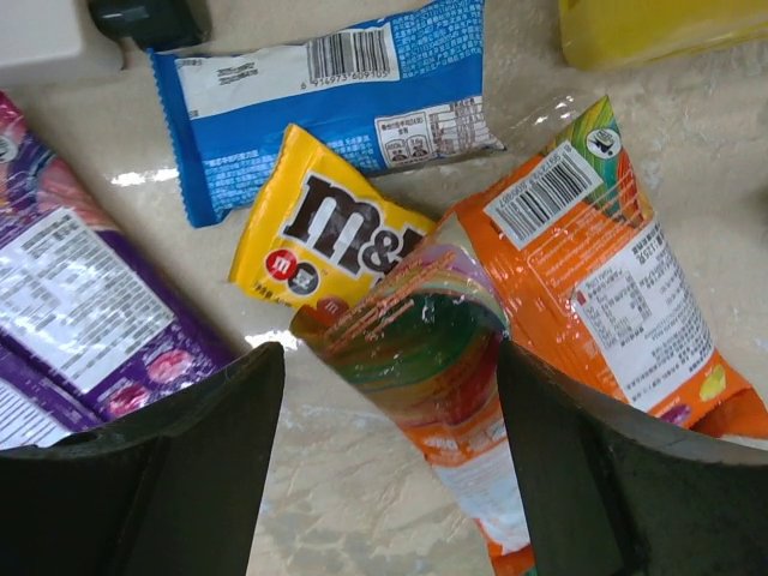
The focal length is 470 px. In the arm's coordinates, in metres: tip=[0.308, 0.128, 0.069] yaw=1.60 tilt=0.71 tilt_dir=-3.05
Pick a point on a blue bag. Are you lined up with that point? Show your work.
Blue bag: pixel (388, 89)
Going straight down, the gripper lands at: (389, 350)
Offset right in the image ≈ -0.002 m
Offset up in the image ≈ 0.085 m
Image right, in the arm's axes = (cos(yaw), sin(yaw)) = (cos(1.60), sin(1.60)) = (-0.029, 1.000)
Image up, in the arm's axes = (-sin(yaw), cos(yaw)) = (-1.000, -0.029)
Move = offset right · image right + offset up · image up = -0.002 · (-0.029, 1.000) + 0.085 · (-1.000, -0.029) = (-0.085, -0.004) m
New position = tip + move = (0.308, 0.128) + (-0.085, -0.004) = (0.223, 0.124) m
Distance to move = √((-0.085)² + (-0.004)²) = 0.085 m
Lined up (within 0.02 m)? 0.085 ≥ 0.02, so no
